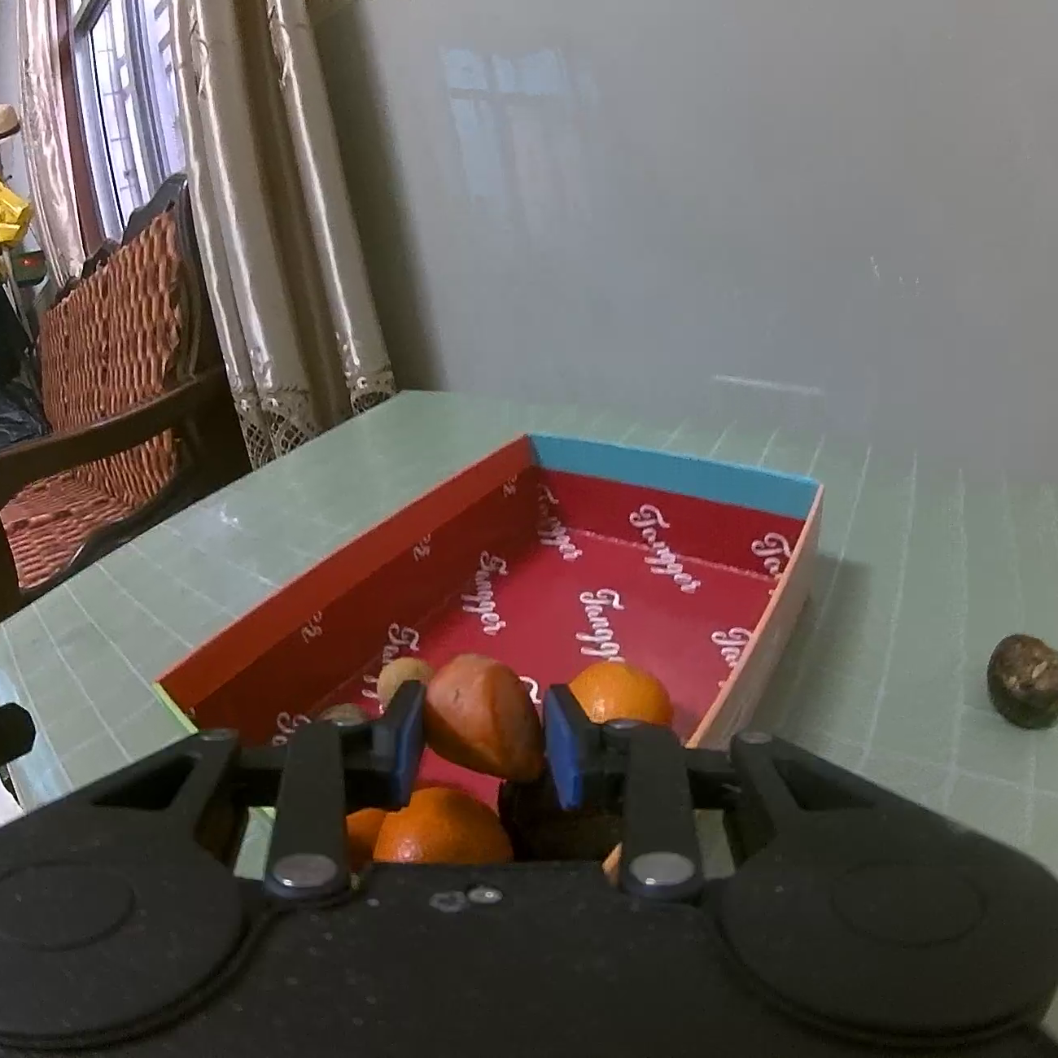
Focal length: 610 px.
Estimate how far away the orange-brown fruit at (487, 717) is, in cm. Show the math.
Real size ≈ 2.5 cm
Edge pixels: (473, 770), (502, 664)
Size in pixels = sqrt((502 - 473)^2 + (770 - 664)^2) = 110 px
Depth = focal length * real size / size in pixels = 610 * 2.5 / 110 = 13.9 cm
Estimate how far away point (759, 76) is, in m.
0.328
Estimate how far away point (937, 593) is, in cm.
24.4
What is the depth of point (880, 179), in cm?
31.5
